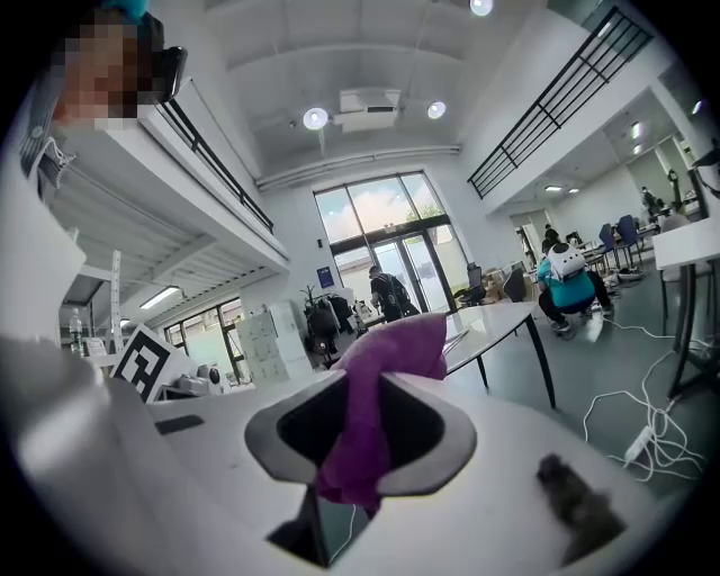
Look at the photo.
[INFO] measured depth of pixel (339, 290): 363.5 cm
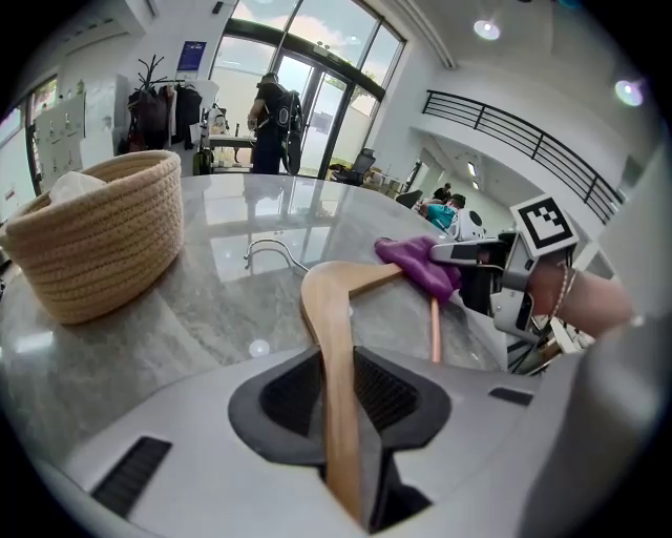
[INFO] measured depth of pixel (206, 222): 17.0 cm
